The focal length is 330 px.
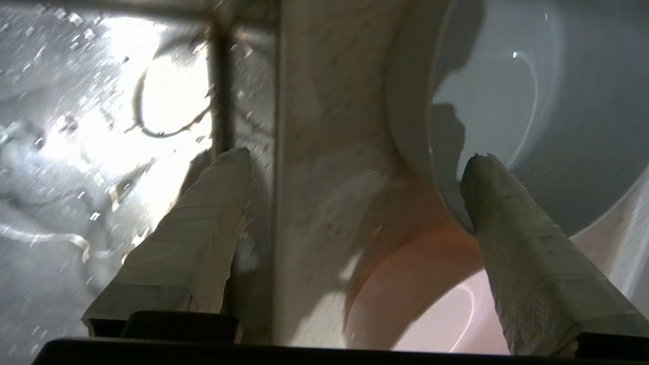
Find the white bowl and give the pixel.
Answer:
[507,101]

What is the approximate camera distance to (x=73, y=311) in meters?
0.32

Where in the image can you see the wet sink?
(76,126)

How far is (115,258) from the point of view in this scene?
0.32m

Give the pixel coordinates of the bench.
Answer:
(314,152)

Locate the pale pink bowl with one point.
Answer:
[421, 293]

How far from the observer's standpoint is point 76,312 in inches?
12.78
